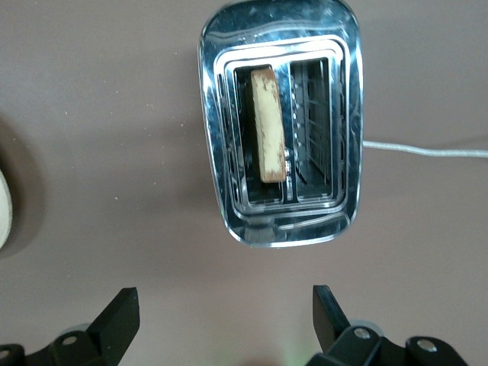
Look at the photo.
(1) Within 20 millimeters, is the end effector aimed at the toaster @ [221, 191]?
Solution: No.
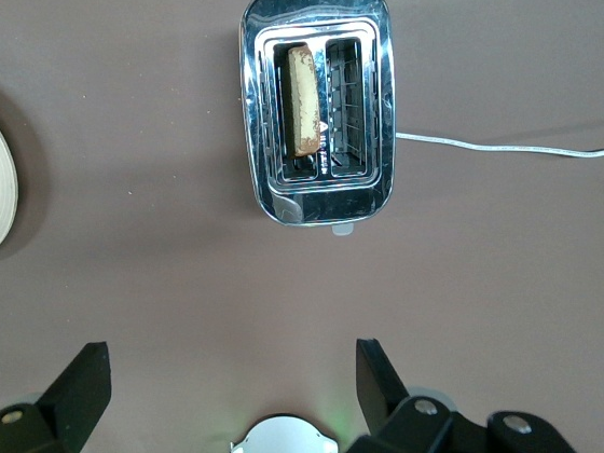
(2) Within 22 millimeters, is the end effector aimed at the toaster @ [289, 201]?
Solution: No.
